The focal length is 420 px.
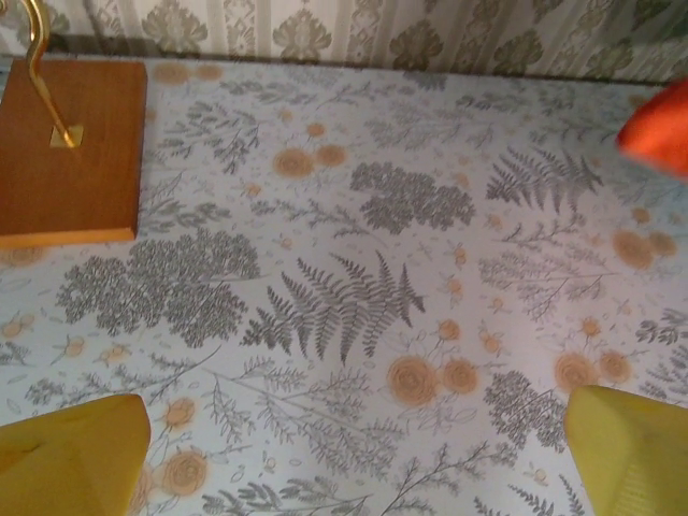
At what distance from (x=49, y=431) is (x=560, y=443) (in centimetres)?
35.5

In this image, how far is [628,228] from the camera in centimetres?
45.4

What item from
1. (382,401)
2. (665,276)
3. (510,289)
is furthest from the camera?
(665,276)

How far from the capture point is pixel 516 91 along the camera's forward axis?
0.542m

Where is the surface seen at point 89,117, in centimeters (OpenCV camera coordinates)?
(-24.5, -13.4, 39.4)

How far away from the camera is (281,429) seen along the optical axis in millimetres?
301

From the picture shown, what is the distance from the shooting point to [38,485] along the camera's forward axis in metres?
0.064

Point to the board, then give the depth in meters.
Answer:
(65, 151), 0.372 meters

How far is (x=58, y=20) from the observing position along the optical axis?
43.8cm

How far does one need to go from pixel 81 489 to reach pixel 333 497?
24.7cm

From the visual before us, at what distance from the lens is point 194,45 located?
0.479m

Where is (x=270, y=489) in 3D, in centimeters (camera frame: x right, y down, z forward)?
(-5.2, 15.6, 28.1)

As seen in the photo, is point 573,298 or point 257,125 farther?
point 257,125

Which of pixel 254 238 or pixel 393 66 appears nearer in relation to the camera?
pixel 254 238

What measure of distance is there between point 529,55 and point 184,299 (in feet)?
1.712

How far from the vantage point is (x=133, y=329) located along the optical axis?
31.9 centimetres

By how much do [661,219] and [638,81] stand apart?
0.872 ft

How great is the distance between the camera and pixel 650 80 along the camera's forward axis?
610 millimetres
